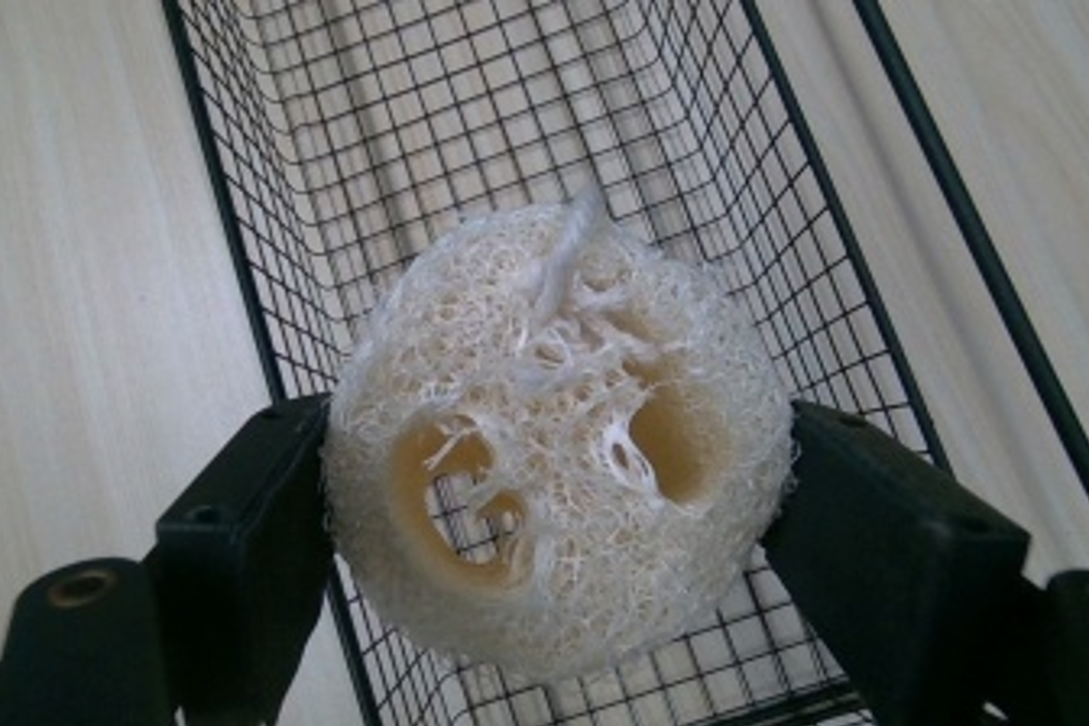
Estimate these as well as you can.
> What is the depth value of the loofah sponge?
3.0 inches.
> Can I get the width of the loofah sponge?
2.0 inches.
